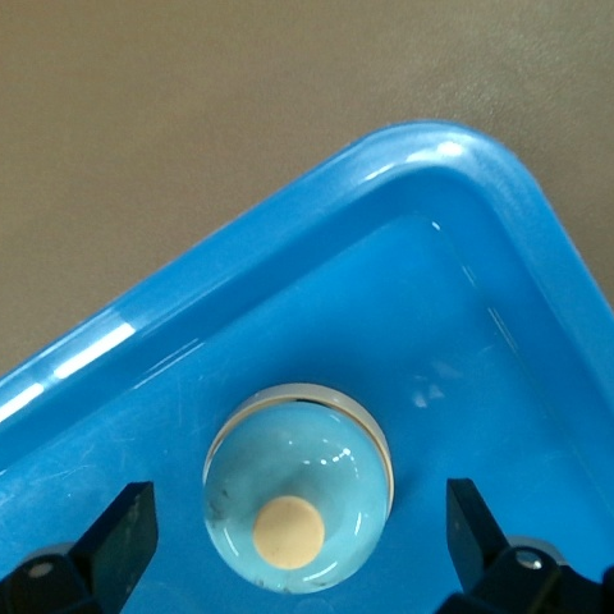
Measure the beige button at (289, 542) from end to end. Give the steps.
Physical size ~ 2.1 cm
Edge pixels: (289, 496), (289, 568)
Size in the image = 568 - 496 = 72 px
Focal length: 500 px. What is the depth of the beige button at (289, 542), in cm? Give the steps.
Distance = focal length * physical size / size in the image = 500 * 2.1 / 72 = 14.6 cm
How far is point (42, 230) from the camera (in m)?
0.176
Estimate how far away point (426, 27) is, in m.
0.165
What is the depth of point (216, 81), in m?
0.169
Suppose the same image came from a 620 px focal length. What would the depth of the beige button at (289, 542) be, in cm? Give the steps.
Distance = focal length * physical size / size in the image = 620 * 2.1 / 72 = 18.1 cm
